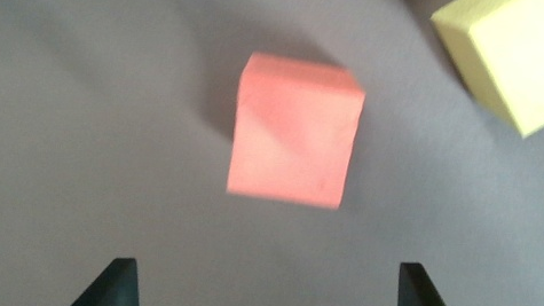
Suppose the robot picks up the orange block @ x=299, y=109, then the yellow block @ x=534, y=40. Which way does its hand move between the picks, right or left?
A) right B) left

A)

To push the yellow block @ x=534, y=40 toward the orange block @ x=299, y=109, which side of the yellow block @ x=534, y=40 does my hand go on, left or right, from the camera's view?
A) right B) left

A)

